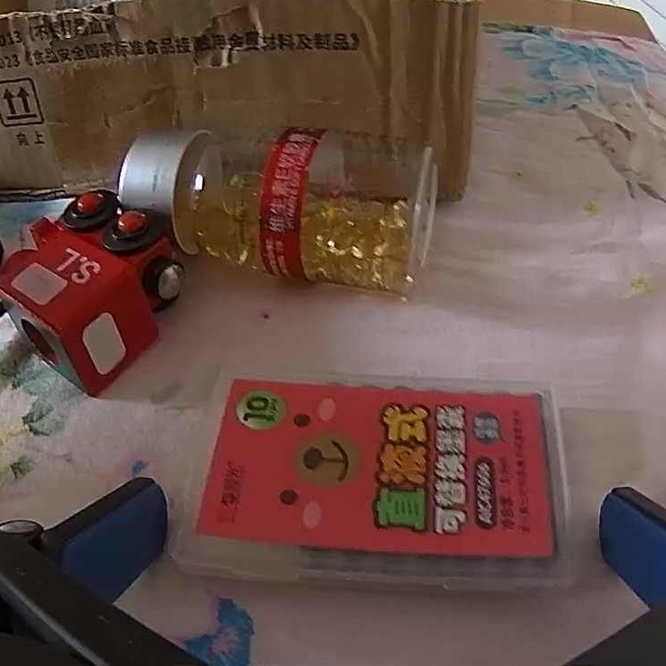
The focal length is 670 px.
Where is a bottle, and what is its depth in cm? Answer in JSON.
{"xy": [296, 202], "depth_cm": 18.1}
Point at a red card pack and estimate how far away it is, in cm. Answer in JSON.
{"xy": [431, 482], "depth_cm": 14.8}
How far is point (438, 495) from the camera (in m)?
0.15
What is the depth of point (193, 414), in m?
0.17
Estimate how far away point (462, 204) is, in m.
0.24
